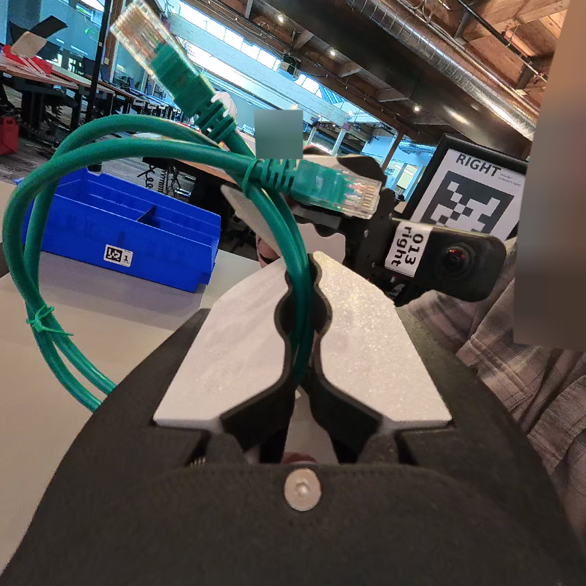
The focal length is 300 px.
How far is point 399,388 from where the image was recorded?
0.07 metres

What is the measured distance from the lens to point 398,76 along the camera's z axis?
389.5 cm

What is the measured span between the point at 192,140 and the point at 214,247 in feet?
1.95

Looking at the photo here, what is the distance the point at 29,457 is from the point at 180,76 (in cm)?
31.4

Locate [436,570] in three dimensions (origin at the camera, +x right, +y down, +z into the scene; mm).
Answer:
(20, 38, 42)

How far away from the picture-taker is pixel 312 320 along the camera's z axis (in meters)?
0.11

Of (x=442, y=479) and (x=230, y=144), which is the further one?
(x=230, y=144)

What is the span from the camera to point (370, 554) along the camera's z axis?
4.3 centimetres

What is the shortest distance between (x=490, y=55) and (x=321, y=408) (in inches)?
214.14

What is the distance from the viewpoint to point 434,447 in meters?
0.06

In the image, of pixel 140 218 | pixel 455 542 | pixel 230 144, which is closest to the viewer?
pixel 455 542

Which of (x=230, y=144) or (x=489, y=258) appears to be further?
(x=489, y=258)

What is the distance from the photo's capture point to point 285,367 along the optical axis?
0.08 m

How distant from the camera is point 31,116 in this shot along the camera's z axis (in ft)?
10.53

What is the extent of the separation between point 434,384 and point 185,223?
69.1cm

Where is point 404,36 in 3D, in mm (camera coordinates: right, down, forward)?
(1277, -2914, 3243)

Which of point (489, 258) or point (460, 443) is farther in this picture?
point (489, 258)

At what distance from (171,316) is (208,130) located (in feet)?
1.39

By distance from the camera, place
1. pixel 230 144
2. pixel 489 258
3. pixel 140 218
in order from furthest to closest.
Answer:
pixel 140 218, pixel 489 258, pixel 230 144

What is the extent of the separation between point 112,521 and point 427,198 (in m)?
0.80

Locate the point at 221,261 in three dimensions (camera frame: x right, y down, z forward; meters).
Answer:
(-0.171, -0.077, 0.738)

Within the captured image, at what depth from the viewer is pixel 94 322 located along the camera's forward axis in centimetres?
40.8

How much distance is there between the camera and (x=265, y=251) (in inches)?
9.28
